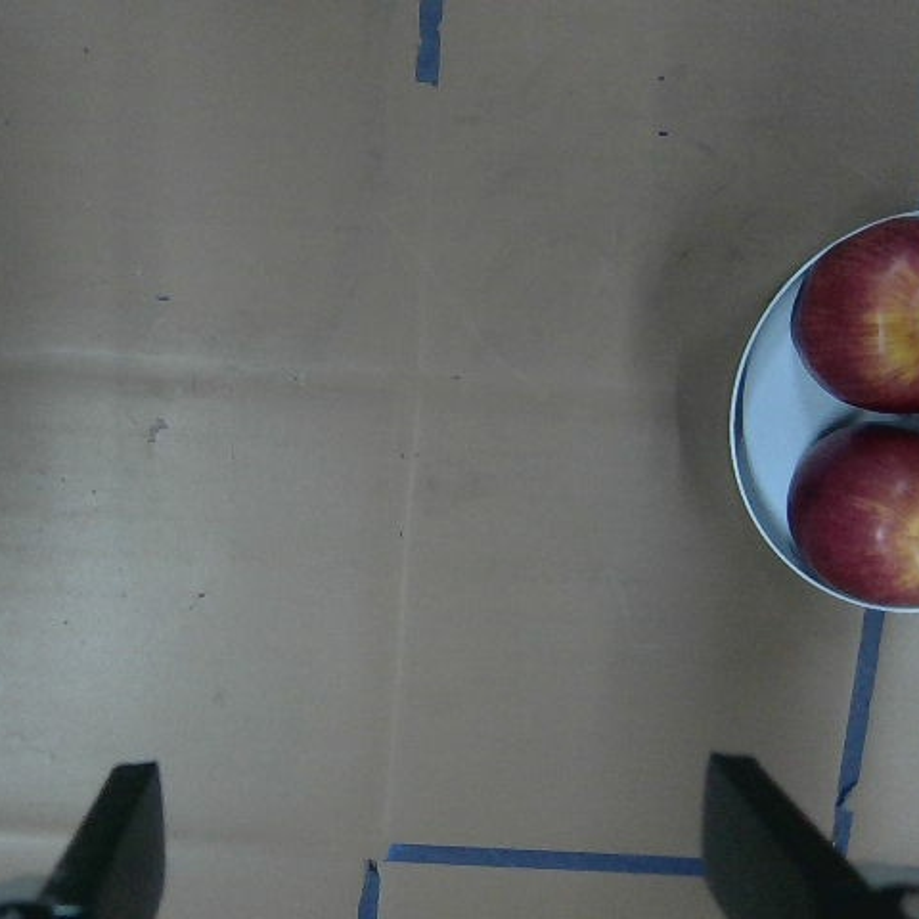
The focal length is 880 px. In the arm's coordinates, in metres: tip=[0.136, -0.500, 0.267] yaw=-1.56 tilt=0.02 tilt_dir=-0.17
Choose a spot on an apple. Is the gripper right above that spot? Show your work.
Apple: pixel (883, 301)
Going straight down, the gripper lands at: (388, 539)
Error right in the image ~ 0.190 m
Error up in the image ~ 0.102 m
Image right, in the arm's axes = (cos(yaw), sin(yaw)) = (cos(-1.56), sin(-1.56)) = (0.011, -1.000)
Image up, in the arm's axes = (-sin(yaw), cos(yaw)) = (1.000, 0.011)
Move = error right * image right + error up * image up = 0.190 * (0.011, -1.000) + 0.102 * (1.000, 0.011) = (0.104, -0.189) m
New position = tip + move = (0.136, -0.500) + (0.104, -0.189) = (0.240, -0.689) m
Distance to move = sqrt(0.104**2 + (-0.189)**2) = 0.216 m
Lined up (within 0.02 m)? 0.216 >= 0.02, so no
